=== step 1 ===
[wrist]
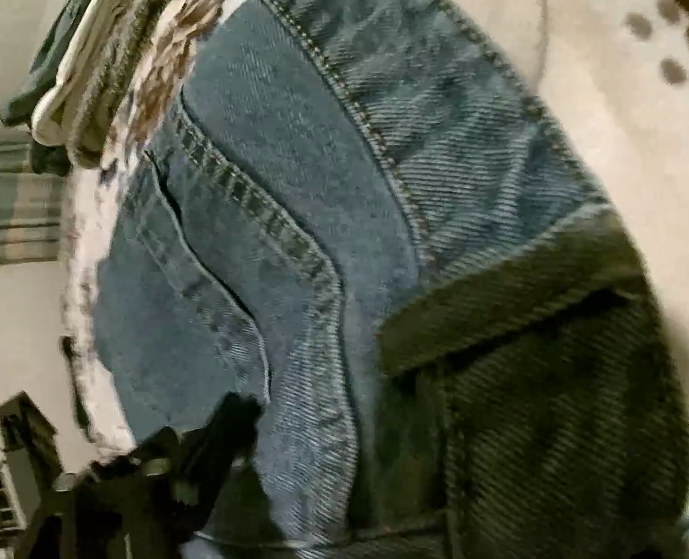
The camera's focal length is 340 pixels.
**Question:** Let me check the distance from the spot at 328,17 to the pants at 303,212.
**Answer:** ~0.081m

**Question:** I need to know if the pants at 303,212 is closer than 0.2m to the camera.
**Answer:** yes

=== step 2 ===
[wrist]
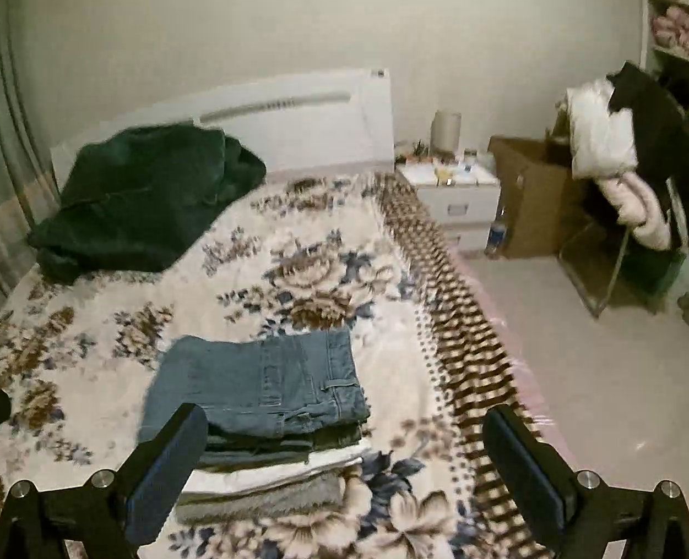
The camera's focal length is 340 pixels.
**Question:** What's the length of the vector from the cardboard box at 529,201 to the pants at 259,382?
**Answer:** ~1.546m

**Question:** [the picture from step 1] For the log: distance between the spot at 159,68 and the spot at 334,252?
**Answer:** ~0.265m

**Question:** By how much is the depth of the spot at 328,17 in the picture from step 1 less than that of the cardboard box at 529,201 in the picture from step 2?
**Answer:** 1.363m

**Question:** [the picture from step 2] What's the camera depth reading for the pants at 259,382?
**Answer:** ~0.443m

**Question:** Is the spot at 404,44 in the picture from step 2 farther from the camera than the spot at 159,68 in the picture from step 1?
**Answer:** yes

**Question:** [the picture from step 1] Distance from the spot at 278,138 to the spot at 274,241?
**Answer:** ~0.040m

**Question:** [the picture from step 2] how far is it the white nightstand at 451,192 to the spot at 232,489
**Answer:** ~1.403m

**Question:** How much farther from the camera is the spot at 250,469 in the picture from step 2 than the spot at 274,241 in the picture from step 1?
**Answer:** 0.263m

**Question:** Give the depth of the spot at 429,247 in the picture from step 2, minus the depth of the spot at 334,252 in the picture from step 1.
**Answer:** 0.838m

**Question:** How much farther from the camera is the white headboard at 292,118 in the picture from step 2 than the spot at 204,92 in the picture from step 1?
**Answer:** 1.259m

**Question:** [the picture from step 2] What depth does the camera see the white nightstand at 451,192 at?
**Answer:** ~1.430m

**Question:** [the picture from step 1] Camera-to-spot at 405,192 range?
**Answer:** ~0.092m

